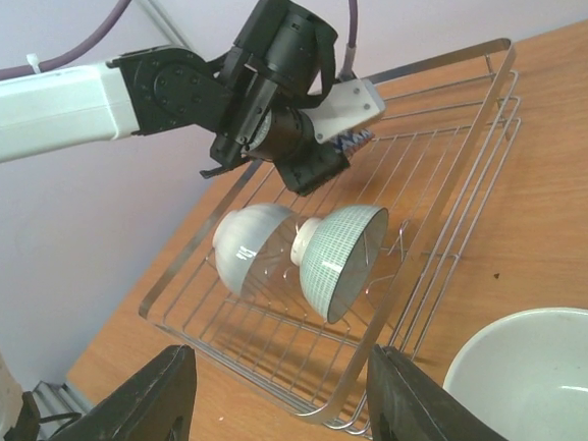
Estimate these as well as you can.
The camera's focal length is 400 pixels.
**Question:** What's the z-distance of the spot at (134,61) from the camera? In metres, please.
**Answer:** 0.287

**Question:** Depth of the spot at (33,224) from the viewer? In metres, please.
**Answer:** 0.717

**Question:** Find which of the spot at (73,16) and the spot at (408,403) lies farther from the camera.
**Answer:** spot at (73,16)

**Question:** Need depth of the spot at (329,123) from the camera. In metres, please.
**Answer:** 0.373

